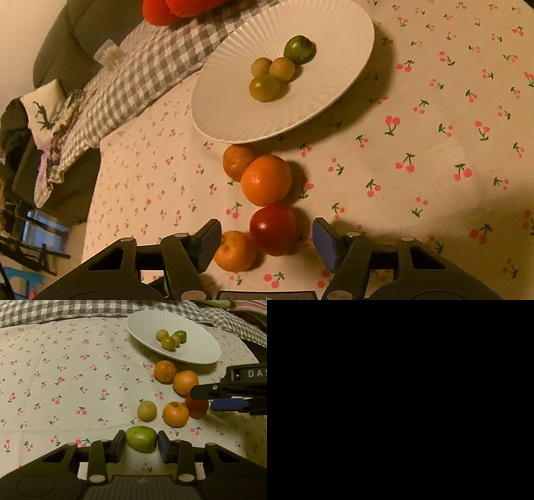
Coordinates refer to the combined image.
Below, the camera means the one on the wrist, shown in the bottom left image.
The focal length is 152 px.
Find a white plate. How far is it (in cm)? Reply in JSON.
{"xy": [196, 352], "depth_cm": 30.7}
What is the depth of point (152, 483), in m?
0.059
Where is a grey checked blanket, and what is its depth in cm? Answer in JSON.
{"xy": [52, 302], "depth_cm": 28.7}
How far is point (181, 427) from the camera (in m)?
0.203
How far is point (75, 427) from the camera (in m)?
0.175
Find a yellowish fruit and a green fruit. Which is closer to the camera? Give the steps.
Yellowish fruit: pixel (147, 410), depth ≈ 18.8 cm
Green fruit: pixel (141, 438), depth ≈ 14.4 cm
Comparison: 14.4 < 18.8
Closer: green fruit
